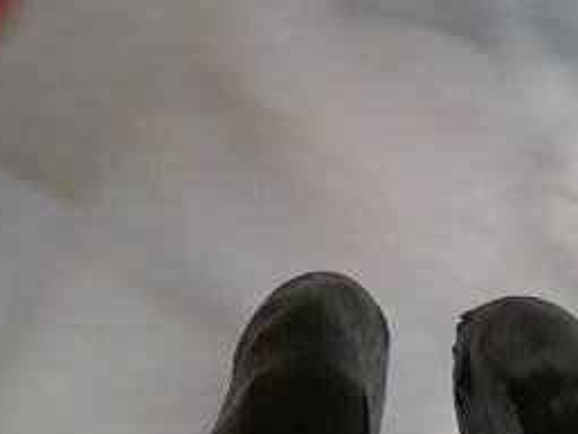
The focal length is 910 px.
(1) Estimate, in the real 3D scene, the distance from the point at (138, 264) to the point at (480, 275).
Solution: 24.0 cm
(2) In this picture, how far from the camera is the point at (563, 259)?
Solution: 62.9 cm
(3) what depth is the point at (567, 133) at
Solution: 63.8 cm
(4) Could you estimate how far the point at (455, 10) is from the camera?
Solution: 65.0 cm
